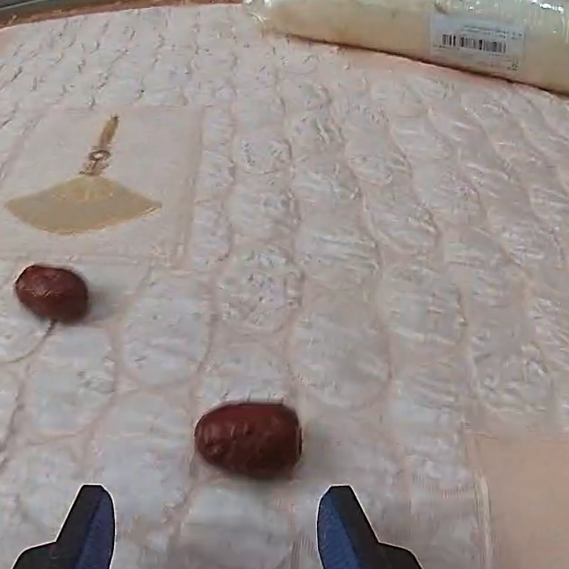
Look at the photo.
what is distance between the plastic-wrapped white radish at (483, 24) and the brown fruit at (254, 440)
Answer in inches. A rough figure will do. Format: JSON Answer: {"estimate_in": 12}
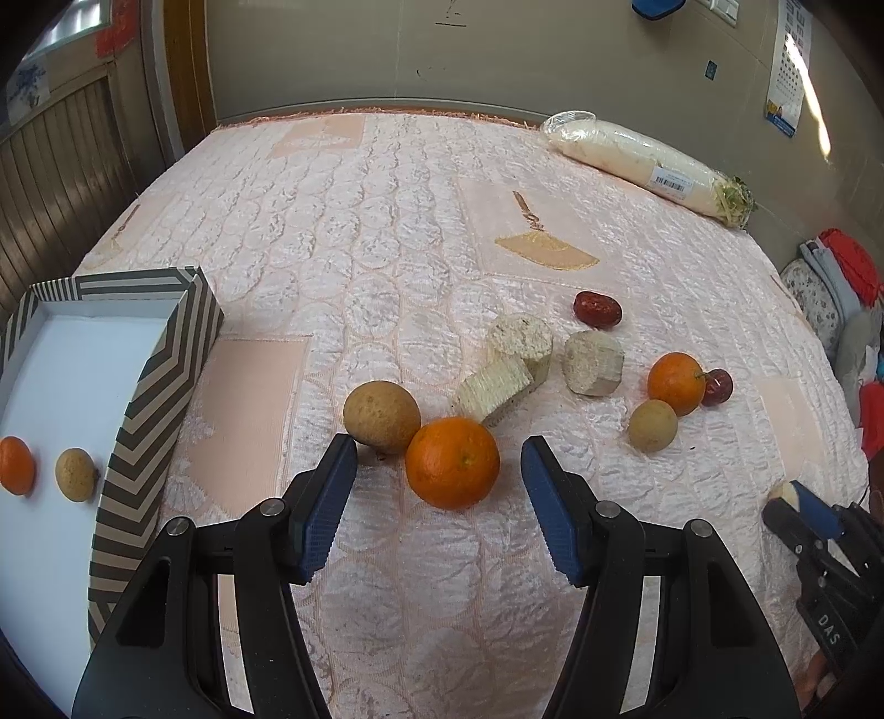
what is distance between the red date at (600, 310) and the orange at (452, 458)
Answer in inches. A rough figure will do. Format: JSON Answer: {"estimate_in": 5}
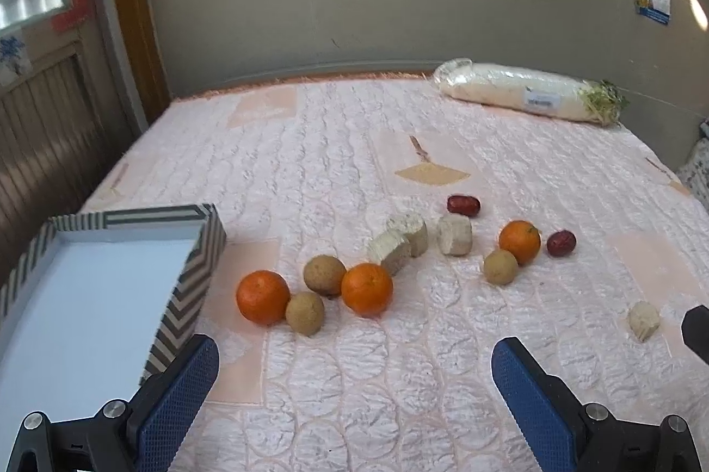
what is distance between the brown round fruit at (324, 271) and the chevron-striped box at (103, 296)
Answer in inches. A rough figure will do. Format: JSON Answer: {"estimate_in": 8}
